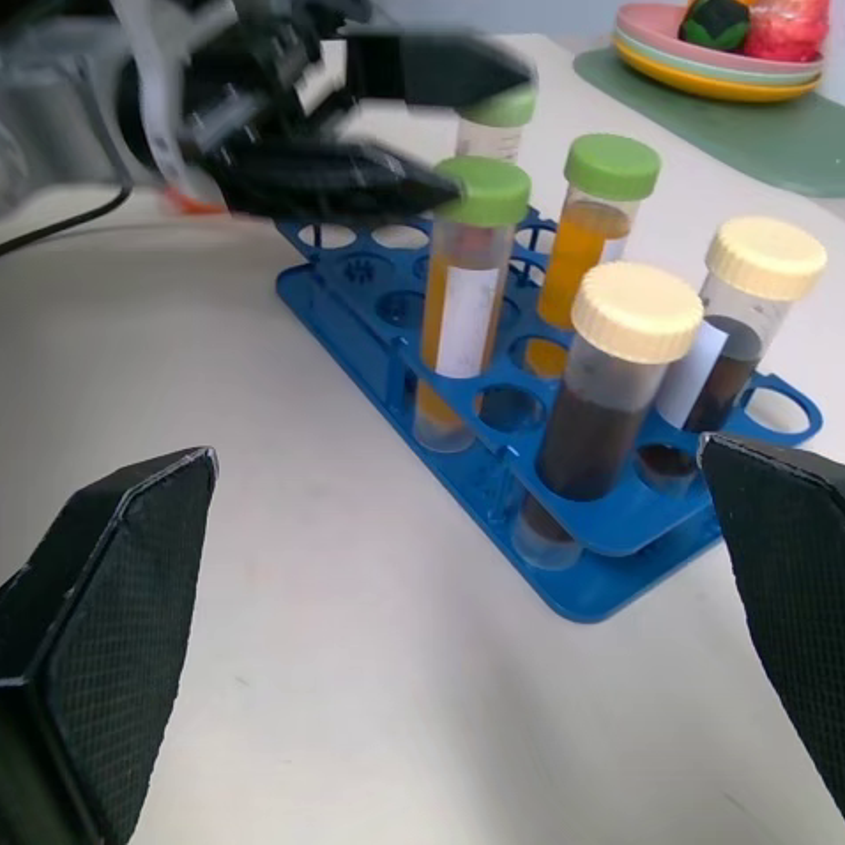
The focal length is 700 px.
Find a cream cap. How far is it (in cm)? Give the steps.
Position in the image: (639, 313)
Endpoints: (580, 290), (693, 335)
Apparent span = √((693 - 580)² + (335 - 290)²) = 122 px
True span ≈ 3.2 cm
Depth = focal length · true span / apparent span = 700 · 3.2 / 122 = 18.4 cm
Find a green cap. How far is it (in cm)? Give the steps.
Position in the image: (607, 165)
Endpoints: (569, 157), (657, 177)
Apparent span = √((657 - 569)² + (177 - 157)²) = 90 px
True span ≈ 3.2 cm
Depth = focal length · true span / apparent span = 700 · 3.2 / 90 = 24.9 cm
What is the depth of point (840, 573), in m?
0.071
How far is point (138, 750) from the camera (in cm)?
7.1
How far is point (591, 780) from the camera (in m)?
0.208
